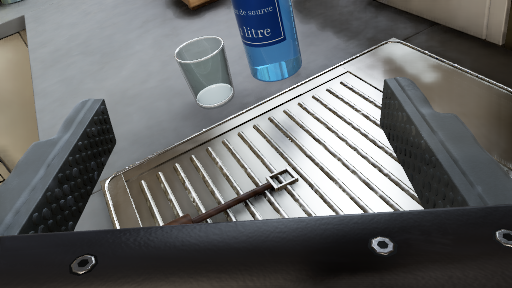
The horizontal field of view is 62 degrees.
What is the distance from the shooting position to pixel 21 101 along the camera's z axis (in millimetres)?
1383

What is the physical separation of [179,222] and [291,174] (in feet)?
0.437

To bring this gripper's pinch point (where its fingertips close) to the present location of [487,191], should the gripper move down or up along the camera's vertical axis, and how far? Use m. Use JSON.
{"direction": "down", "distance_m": 0.024}

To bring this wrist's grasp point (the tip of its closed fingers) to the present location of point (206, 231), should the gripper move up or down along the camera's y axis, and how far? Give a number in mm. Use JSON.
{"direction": "down", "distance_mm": 28}

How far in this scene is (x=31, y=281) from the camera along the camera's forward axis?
0.228ft

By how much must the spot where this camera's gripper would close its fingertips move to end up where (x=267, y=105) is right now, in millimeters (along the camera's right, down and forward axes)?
(20, -41, 431)

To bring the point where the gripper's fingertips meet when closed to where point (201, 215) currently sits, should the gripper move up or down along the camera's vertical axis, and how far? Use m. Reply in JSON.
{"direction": "down", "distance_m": 0.088}

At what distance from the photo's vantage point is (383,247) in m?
0.070

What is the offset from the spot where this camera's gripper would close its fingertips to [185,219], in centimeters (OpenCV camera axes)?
(-6.9, 9.0, 27.4)

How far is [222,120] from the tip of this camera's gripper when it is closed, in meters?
0.427

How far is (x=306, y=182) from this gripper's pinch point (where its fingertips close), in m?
0.313

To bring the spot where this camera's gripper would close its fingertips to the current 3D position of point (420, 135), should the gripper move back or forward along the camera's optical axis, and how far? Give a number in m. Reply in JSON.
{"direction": "back", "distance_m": 0.040}

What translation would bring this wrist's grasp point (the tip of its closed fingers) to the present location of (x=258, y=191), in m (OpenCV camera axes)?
(0.007, 0.065, 0.300)

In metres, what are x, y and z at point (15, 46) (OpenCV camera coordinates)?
(-0.736, -0.298, 1.296)

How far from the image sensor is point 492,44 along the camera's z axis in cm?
58.5

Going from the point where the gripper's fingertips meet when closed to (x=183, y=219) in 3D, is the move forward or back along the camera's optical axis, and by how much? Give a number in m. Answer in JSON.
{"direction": "forward", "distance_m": 0.274}

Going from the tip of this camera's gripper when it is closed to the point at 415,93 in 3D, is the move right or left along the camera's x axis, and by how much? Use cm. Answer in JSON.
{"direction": "right", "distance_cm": 5.8}

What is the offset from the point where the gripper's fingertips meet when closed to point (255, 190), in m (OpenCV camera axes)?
(0.004, 0.063, 0.300)
